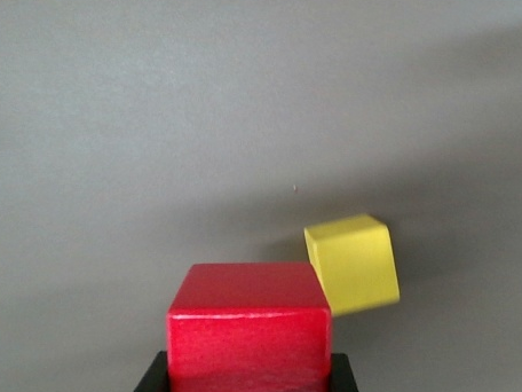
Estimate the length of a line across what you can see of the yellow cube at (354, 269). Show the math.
Real span ≈ 6.2 cm
Edge pixels: (343, 220), (363, 309)
Span in the image = √((363 - 343)² + (309 - 220)²) = 91 px
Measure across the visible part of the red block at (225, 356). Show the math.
Real span ≈ 5.0 cm
Edge pixels: (169, 358), (330, 355)
Span in the image = √((330 - 169)² + (358 - 355)²) = 161 px
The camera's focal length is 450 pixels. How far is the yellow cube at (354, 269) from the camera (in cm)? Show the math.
Depth = focal length · real span / span in the image = 450 · 6.2 / 91 = 30.7 cm
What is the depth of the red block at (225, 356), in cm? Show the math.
Depth = focal length · real span / span in the image = 450 · 5.0 / 161 = 14.0 cm
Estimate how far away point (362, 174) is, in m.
0.32
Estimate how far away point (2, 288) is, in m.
0.31
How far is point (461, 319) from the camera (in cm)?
34.4
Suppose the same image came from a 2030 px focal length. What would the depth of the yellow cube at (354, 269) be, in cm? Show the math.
Depth = focal length · real span / span in the image = 2030 · 6.2 / 91 = 138.3 cm
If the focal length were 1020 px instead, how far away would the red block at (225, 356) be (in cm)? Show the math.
Depth = focal length · real span / span in the image = 1020 · 5.0 / 161 = 31.7 cm
